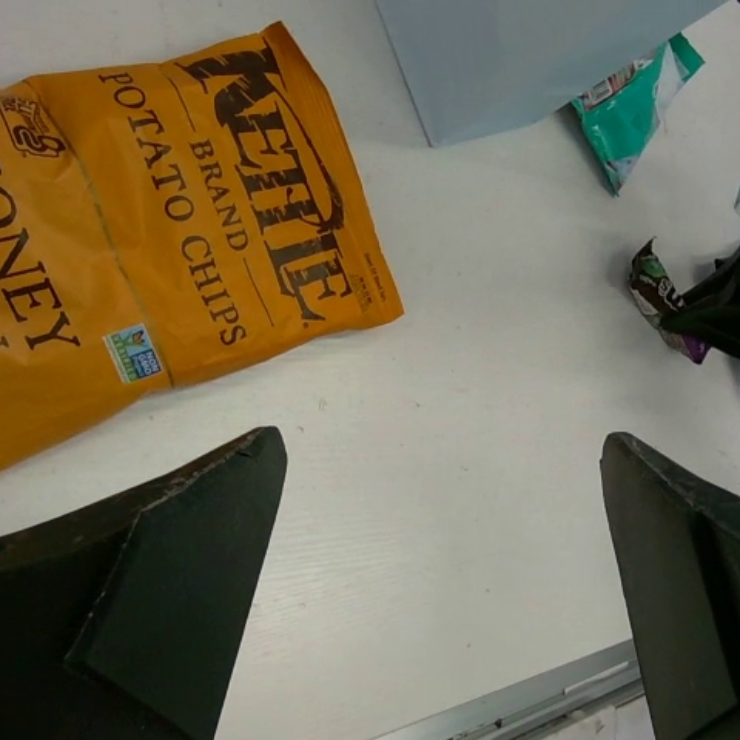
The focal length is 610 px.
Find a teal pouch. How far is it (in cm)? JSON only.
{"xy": [622, 111], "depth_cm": 50.4}
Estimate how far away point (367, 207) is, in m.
0.361
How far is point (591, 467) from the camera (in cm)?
48.9
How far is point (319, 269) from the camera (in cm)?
33.1
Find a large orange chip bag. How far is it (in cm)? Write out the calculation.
Position in the image: (176, 230)
Edge pixels: (78, 73), (189, 383)
Size in the image = √((189 − 78)² + (383 − 73)²) = 329 px
Real size ≈ 14.6 cm
Depth = focal length × real size ÷ size in the image = 610 × 14.6 ÷ 329 = 27.1 cm
